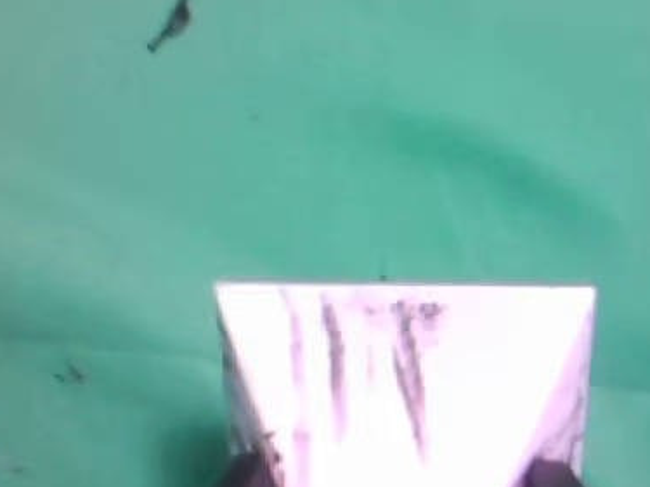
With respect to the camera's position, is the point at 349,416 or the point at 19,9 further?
the point at 19,9

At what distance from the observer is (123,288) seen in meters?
0.242

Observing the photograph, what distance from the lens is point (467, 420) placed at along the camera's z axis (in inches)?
4.36

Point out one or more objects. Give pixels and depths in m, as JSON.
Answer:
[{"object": "pyramid", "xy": [406, 461], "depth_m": 0.107}]

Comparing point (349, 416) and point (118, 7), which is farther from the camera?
point (118, 7)

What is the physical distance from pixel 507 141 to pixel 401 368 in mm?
128

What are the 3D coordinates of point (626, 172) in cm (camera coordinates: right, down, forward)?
(8.2, -1.9, 22.6)

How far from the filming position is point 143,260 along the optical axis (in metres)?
0.241

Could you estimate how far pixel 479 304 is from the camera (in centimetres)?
12.2

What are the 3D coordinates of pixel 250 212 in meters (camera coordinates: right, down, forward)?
(-0.020, -0.009, 0.237)

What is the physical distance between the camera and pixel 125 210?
241mm

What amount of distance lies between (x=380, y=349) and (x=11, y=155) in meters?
0.161

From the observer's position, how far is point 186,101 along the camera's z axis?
237mm

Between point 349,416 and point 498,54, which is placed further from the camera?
point 498,54

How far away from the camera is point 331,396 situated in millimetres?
113

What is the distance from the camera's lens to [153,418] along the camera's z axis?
0.798ft

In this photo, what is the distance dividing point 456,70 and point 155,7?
0.271 ft

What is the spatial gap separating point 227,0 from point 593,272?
0.124 metres
